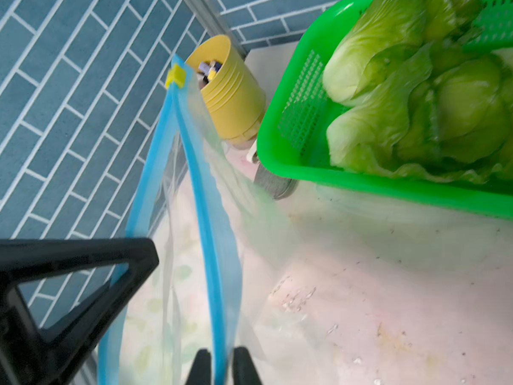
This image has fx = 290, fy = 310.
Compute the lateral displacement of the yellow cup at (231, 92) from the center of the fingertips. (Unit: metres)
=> Best guess: 0.023m to the right.
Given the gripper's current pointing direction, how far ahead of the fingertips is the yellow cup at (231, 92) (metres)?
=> The yellow cup at (231, 92) is 0.397m ahead.
